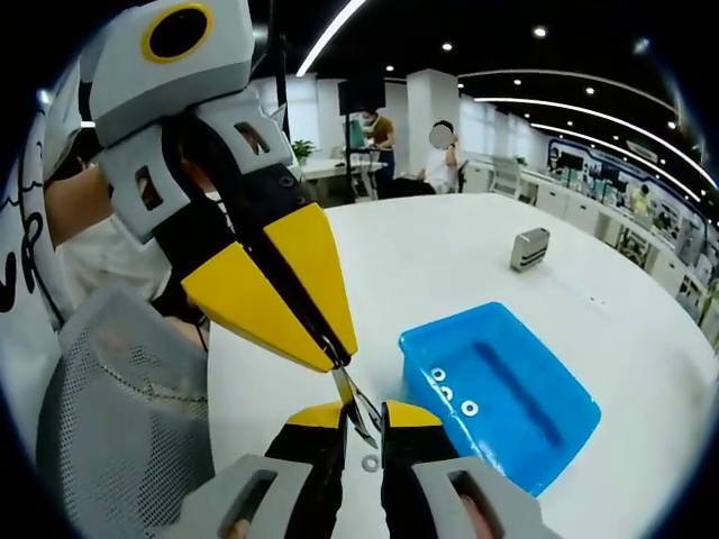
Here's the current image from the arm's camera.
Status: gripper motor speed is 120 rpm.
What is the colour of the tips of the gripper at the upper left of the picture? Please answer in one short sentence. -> The tips of the gripper are yellow.
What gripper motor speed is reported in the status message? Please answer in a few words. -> 120 rpm
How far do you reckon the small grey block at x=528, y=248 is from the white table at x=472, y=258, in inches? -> 4.4
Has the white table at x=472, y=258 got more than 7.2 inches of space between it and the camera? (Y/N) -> Y.
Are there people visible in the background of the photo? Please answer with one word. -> Yes
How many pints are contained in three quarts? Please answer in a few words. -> Six pints
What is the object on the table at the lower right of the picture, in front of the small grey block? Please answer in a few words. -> A blue plastic bin
